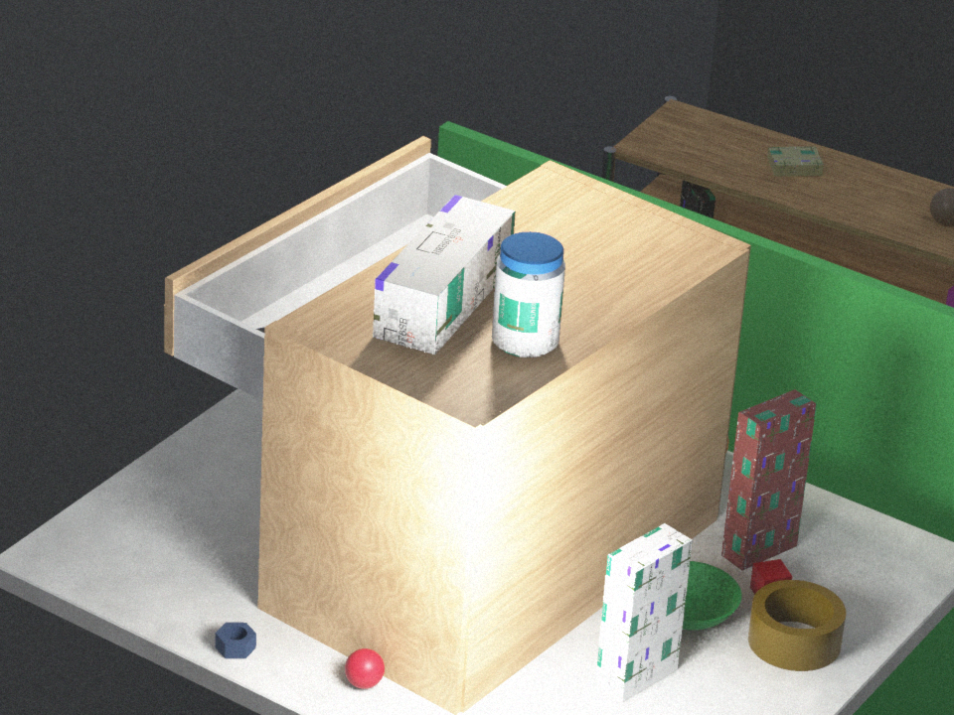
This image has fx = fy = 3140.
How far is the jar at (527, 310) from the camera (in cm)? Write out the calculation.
True span ≈ 13.0 cm
Opposite edges: (524, 357), (533, 231)
Span in the image = √((533 − 524)² + (357 − 231)²) = 126 px
Distance = focal length × true span / span in the image = 3140 × 13.0 / 126 = 324.0 cm
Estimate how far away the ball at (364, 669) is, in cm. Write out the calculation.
True span ≈ 4.2 cm
Opposite edges: (364, 648), (364, 688)
Span in the image = 688 − 648 = 40 px
Distance = focal length × true span / span in the image = 3140 × 4.2 / 40 = 329.7 cm
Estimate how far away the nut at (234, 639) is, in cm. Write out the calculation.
True span ≈ 4.4 cm
Opposite edges: (215, 639), (255, 641)
Span in the image = √((255 − 215)² + (641 − 639)²) = 40 px
Distance = focal length × true span / span in the image = 3140 × 4.4 / 40 = 345.4 cm
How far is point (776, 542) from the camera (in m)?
3.591
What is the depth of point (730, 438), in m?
4.005
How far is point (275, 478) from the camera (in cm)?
335.4
